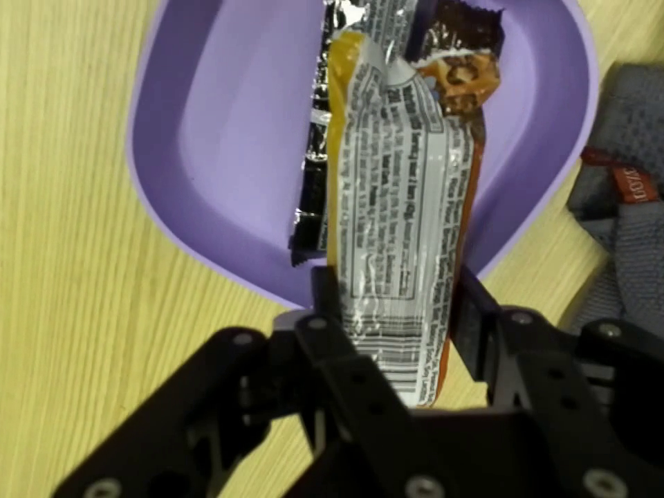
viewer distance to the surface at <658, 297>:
24.5 cm
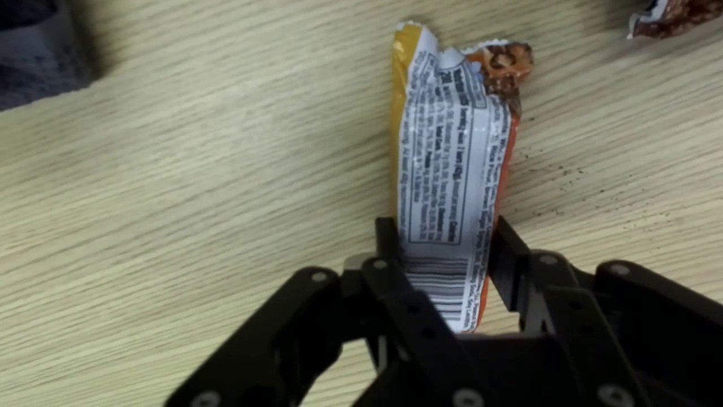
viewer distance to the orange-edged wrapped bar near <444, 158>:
13.9 cm
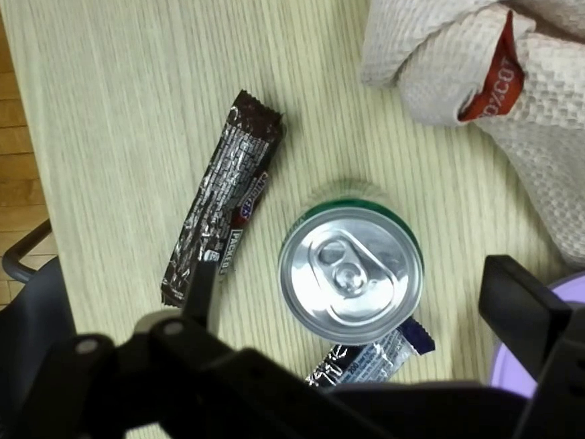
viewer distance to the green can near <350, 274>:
18.6 cm
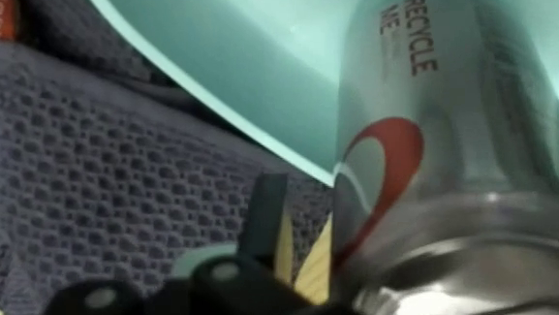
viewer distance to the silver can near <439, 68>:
15.9 cm
